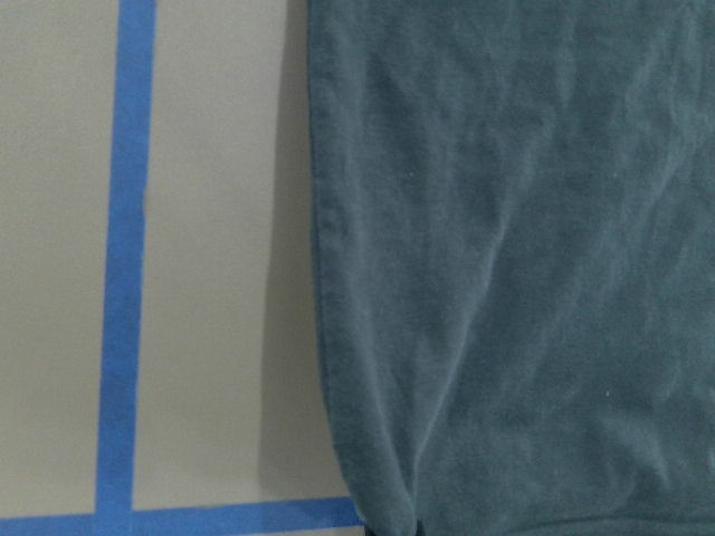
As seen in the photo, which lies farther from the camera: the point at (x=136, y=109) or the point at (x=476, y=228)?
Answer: the point at (x=476, y=228)
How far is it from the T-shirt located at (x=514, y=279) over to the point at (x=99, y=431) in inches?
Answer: 5.3 inches
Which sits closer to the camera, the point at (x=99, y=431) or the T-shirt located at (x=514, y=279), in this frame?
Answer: the point at (x=99, y=431)
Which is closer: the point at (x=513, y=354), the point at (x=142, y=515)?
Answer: the point at (x=142, y=515)
